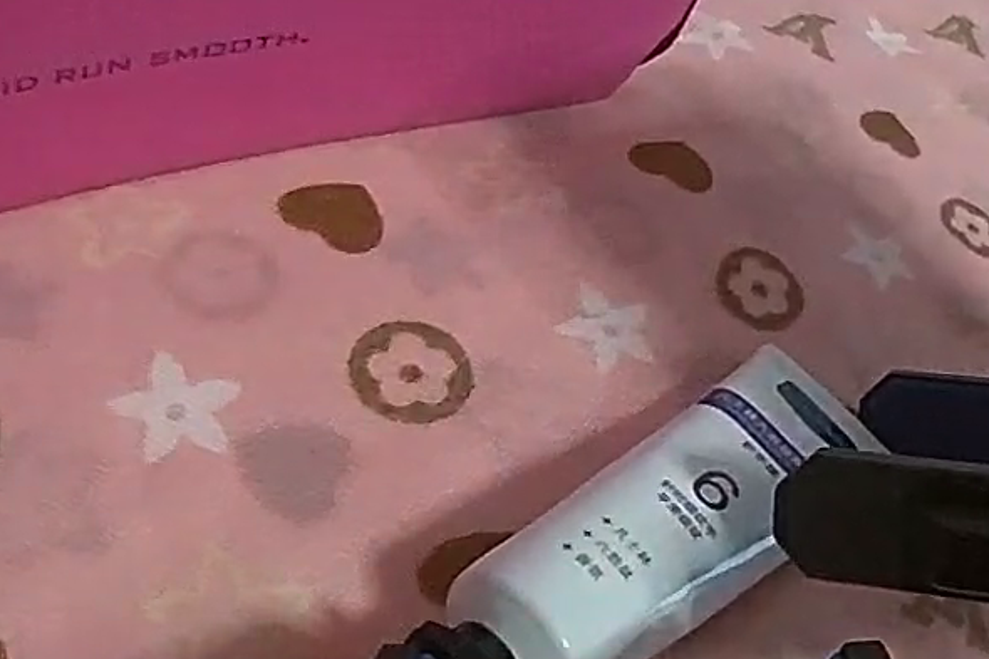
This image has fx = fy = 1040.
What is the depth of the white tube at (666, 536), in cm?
14.6
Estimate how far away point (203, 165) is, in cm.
17.6
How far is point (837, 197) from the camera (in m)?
0.241
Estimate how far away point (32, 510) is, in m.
0.129
